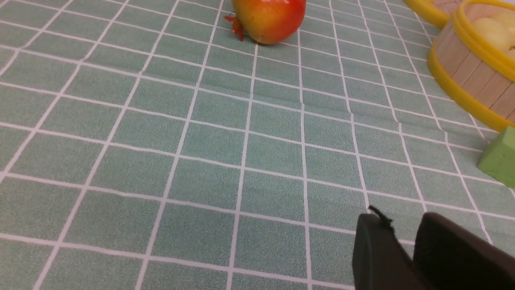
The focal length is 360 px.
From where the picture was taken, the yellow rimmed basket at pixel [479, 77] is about 0.387 metres away.
